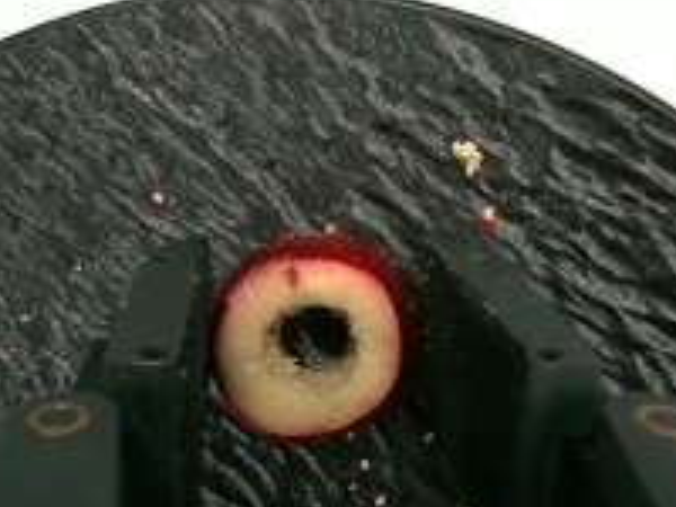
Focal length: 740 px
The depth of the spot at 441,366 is 9 cm.
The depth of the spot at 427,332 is 10 cm.
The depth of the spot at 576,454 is 7 cm.
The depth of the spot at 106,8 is 12 cm.
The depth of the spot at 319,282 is 8 cm.
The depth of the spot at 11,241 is 12 cm.
